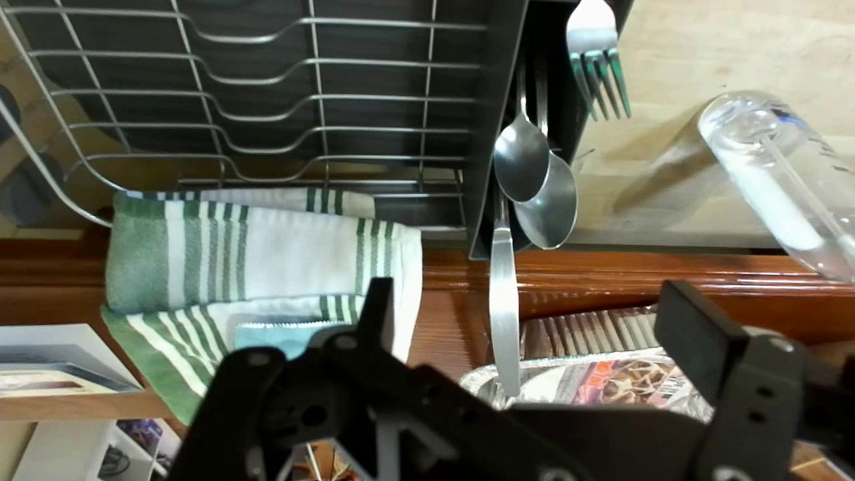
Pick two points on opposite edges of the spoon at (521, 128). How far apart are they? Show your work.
True size: about 9.8 cm
Edge pixels: (521, 47), (521, 201)
Size in the image = 201 - 47 = 154 px
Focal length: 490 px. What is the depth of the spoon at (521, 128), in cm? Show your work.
Depth = focal length * true size / size in the image = 490 * 9.8 / 154 = 31.2 cm
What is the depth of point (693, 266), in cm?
45.1
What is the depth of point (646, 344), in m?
0.41
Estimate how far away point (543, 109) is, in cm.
31.4
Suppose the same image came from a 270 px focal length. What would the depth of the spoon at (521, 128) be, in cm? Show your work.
Depth = focal length * true size / size in the image = 270 * 9.8 / 154 = 17.2 cm
